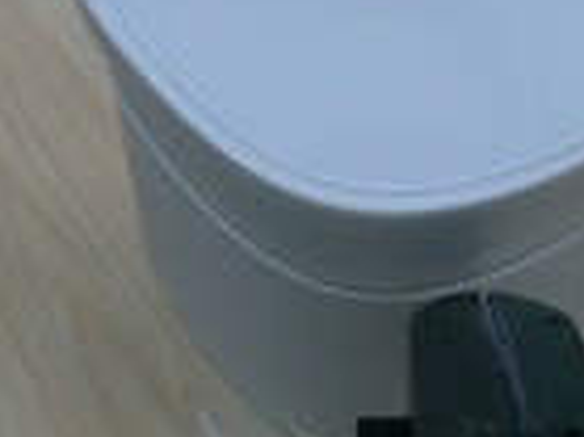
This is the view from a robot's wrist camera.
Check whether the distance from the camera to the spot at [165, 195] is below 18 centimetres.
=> Yes
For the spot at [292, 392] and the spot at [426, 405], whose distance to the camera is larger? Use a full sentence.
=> From the camera's viewpoint, the farther of the spot at [292, 392] and the spot at [426, 405] is the spot at [292, 392].
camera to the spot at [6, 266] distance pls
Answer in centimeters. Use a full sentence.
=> Relative to the camera, the spot at [6, 266] sits at a depth of 24.3 centimetres.
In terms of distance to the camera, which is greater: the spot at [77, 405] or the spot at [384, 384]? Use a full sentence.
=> From the camera's viewpoint, the farther of the spot at [77, 405] and the spot at [384, 384] is the spot at [77, 405].
